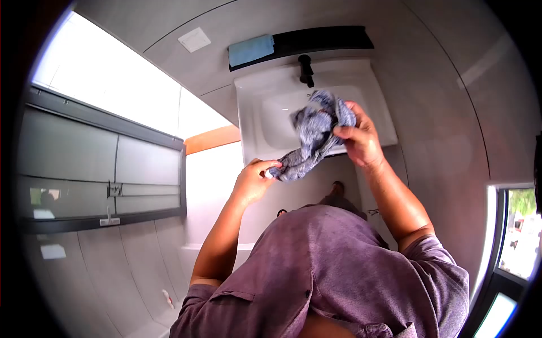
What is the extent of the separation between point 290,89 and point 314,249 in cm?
63.7

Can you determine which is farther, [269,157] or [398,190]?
[269,157]

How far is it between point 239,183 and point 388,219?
35.7 cm

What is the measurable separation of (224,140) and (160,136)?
0.674m

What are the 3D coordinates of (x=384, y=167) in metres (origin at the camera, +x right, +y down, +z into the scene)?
(0.213, -0.019, 0.316)

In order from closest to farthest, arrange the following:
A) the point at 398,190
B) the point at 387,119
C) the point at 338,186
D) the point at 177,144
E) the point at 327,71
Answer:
1. the point at 398,190
2. the point at 387,119
3. the point at 327,71
4. the point at 338,186
5. the point at 177,144

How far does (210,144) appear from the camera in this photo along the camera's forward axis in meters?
1.669

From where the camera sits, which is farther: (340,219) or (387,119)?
(387,119)

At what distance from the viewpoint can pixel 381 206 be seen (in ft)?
1.125

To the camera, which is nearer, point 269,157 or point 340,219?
point 340,219

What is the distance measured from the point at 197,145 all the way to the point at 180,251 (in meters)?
1.093

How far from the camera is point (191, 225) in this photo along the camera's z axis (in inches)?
61.00

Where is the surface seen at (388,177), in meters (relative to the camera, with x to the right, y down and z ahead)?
(0.221, 0.002, 0.313)

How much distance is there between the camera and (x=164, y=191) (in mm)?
1233

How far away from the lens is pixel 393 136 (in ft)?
1.865

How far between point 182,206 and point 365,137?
167.2cm

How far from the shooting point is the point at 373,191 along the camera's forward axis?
13.65 inches

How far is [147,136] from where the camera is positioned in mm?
1029

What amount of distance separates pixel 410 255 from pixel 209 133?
6.013 ft

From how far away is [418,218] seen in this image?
286mm

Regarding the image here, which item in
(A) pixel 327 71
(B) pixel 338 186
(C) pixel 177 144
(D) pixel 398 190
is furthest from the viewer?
(C) pixel 177 144

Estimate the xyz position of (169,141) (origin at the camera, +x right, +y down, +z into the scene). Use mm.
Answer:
(-1023, -320, 1311)

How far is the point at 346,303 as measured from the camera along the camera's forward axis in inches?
6.03
